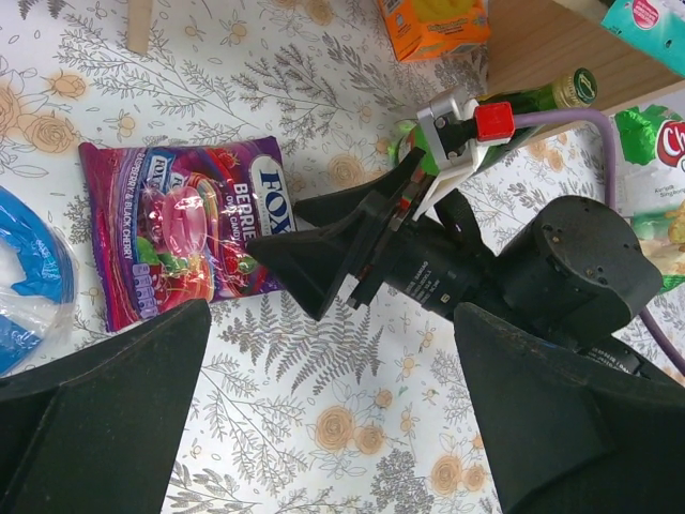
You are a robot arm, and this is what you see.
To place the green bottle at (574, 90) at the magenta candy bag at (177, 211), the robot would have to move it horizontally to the left in the image.
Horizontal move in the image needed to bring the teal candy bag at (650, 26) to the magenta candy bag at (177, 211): left.
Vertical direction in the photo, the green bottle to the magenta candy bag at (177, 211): down.
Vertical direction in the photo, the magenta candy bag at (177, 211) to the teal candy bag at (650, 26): up.
